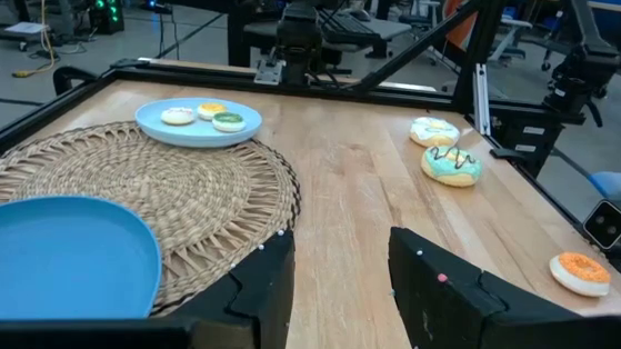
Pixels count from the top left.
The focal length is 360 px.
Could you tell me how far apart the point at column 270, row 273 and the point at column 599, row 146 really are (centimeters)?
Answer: That's roughly 357.6 cm.
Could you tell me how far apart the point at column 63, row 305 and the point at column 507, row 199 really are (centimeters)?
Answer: That's roughly 50.0 cm.
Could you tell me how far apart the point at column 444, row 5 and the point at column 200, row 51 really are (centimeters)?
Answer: That's roughly 316.9 cm.
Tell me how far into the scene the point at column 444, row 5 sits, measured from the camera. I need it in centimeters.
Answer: It's about 459.4 cm away.
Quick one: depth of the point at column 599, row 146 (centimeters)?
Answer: Estimated at 282.6 cm.
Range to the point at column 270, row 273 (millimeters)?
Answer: Around 74 mm.
